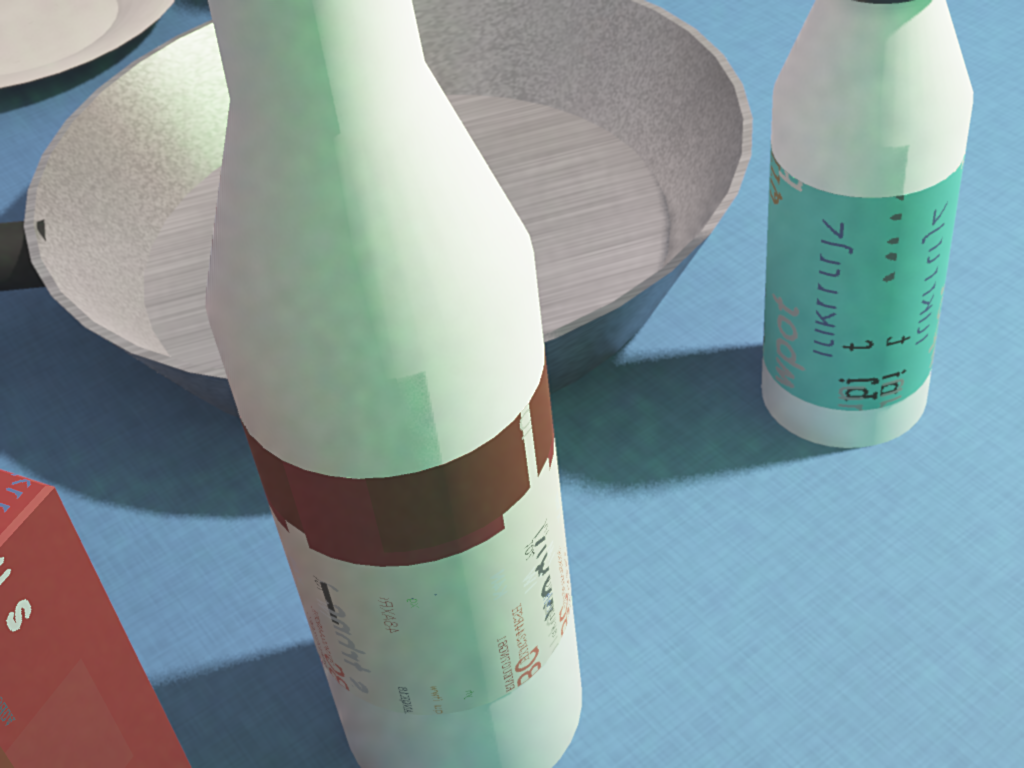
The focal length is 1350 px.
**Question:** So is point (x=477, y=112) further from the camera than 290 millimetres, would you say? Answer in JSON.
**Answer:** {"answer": true}

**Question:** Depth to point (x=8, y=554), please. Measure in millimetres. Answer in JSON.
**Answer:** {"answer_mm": 192}

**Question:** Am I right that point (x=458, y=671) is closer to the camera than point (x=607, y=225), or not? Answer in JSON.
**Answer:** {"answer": true}

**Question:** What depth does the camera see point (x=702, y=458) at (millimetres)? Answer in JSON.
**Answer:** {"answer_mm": 392}

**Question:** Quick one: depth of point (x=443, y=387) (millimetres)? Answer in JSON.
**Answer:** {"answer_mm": 230}

